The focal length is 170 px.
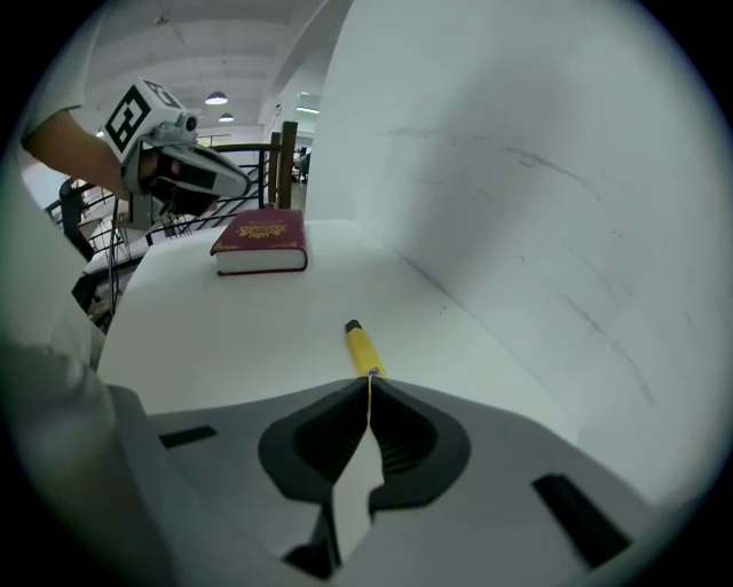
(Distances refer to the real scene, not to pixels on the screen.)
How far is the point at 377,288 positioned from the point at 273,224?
0.852 feet

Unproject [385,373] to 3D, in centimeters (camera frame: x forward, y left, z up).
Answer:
(18.5, -1.8, -9.0)

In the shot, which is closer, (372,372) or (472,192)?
(372,372)

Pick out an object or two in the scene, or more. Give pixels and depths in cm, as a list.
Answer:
- booklet (262, 240): 26.8 cm
- knife (362, 347): 19.9 cm

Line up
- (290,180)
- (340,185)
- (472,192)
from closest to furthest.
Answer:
(472,192) < (340,185) < (290,180)

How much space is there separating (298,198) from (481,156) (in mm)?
4131

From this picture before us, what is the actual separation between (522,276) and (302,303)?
13.85 inches

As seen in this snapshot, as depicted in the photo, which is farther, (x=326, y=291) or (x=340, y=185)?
(x=340, y=185)

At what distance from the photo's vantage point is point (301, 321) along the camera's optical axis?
8.87 inches

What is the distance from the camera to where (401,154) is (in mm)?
357

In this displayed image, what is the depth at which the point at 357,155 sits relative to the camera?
488mm

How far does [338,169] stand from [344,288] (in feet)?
1.918

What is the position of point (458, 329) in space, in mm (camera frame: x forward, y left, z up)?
(280, -156, -63)

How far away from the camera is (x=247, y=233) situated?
27.7 centimetres

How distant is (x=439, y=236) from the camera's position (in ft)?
1.117

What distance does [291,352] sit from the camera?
0.190m

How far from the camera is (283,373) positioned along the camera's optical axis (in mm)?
169

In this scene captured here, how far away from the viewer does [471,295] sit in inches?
12.19
